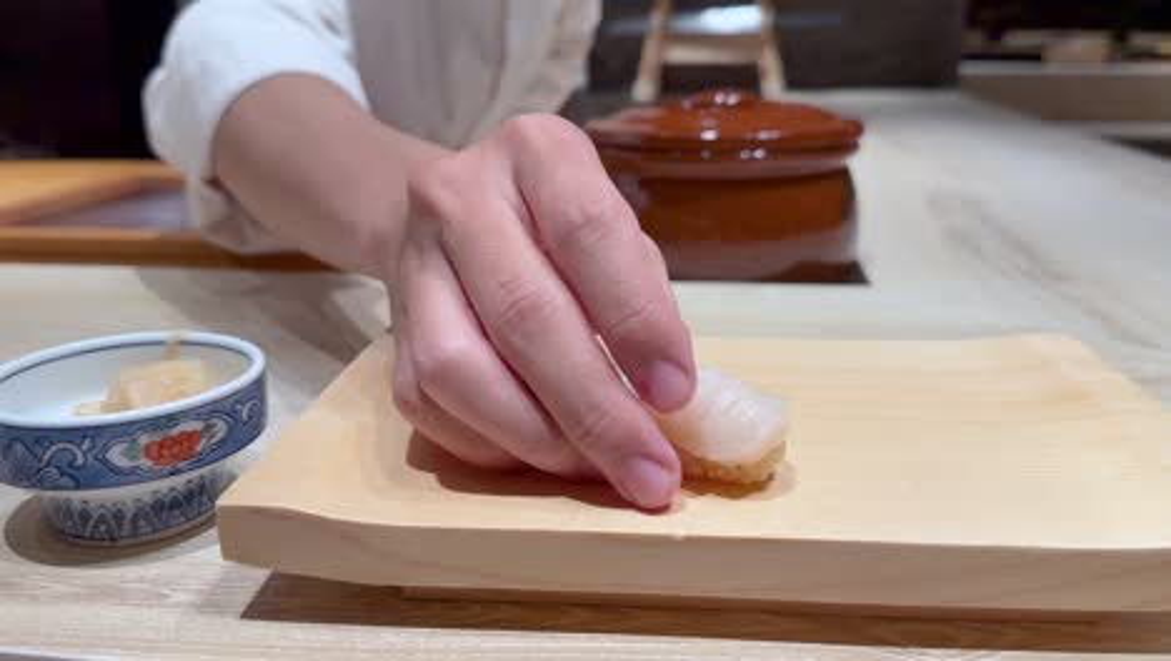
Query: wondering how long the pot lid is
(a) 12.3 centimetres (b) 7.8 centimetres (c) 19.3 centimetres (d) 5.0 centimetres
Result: c
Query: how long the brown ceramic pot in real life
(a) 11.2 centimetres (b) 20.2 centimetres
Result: b
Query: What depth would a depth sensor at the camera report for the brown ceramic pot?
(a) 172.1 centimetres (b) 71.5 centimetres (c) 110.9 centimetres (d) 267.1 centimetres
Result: c
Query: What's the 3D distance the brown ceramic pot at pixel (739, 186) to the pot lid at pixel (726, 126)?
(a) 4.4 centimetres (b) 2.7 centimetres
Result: a
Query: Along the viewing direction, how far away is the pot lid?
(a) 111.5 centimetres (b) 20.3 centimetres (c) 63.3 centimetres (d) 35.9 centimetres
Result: a
